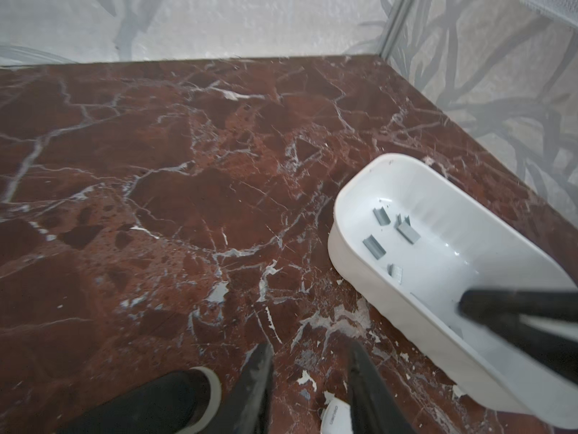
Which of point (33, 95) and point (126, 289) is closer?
point (126, 289)

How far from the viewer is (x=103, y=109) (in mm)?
324

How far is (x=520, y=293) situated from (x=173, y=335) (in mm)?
223

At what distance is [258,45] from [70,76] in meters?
0.31

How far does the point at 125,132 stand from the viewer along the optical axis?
31.0cm

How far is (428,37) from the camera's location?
0.56m

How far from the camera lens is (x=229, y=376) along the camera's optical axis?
7.62 inches

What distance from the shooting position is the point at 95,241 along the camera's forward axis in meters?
0.23

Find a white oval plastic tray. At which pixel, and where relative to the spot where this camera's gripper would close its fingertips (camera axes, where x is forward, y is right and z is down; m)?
(351, 259), offset (0.120, 0.049, -0.015)

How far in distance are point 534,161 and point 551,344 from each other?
563 mm

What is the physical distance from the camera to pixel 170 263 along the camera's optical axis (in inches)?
9.20

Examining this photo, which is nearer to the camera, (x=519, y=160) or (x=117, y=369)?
(x=117, y=369)

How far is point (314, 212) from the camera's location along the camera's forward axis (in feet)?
0.97

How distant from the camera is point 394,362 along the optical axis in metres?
0.22

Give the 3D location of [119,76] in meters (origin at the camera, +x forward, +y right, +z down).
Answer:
(0.363, -0.236, -0.184)

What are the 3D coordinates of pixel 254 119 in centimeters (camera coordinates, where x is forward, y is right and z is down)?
(37.1, -5.0, -13.6)

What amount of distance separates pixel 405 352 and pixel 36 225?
13.77 inches

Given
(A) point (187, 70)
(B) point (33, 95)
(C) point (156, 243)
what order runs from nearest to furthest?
(C) point (156, 243) < (B) point (33, 95) < (A) point (187, 70)
